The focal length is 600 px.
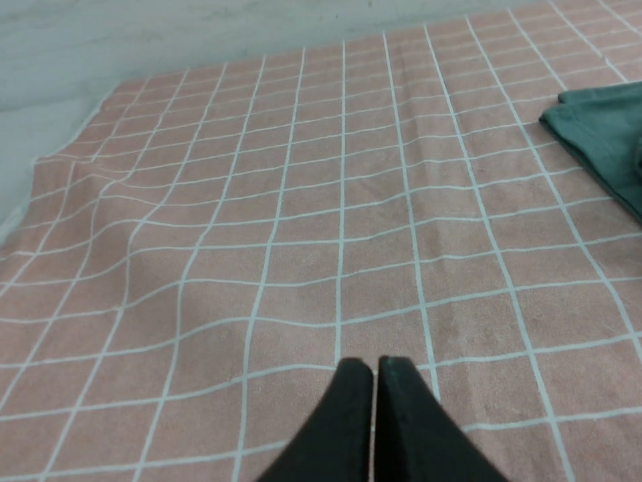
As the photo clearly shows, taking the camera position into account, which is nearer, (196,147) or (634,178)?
(634,178)

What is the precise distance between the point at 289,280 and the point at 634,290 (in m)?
0.189

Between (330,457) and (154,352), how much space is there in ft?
0.898

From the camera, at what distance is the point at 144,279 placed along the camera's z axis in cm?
38.8

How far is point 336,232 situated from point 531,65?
0.909 feet

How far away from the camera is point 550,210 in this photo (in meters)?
0.364

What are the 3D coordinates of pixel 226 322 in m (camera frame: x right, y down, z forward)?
(-0.052, 0.045, 0.340)

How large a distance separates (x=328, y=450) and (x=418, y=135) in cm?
41.5

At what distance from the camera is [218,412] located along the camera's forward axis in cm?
29.1

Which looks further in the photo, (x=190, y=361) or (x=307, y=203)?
(x=307, y=203)

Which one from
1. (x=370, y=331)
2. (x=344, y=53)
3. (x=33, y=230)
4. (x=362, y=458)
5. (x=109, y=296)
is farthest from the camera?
(x=344, y=53)

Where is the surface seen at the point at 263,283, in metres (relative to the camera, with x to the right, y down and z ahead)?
(-0.034, 0.025, 0.363)

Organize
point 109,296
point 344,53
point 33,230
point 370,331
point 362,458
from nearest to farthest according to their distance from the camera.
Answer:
point 362,458, point 370,331, point 109,296, point 33,230, point 344,53

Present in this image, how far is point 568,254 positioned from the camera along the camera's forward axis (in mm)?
330

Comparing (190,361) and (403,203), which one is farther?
(403,203)

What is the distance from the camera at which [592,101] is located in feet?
1.454

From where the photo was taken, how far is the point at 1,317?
0.387 metres

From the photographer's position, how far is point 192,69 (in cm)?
71.1

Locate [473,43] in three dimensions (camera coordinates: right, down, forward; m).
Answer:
(0.154, -0.200, 0.605)

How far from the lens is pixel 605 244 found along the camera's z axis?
13.03 inches

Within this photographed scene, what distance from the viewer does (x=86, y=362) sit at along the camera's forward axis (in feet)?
1.116

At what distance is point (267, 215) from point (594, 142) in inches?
9.07

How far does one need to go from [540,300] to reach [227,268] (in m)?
0.188
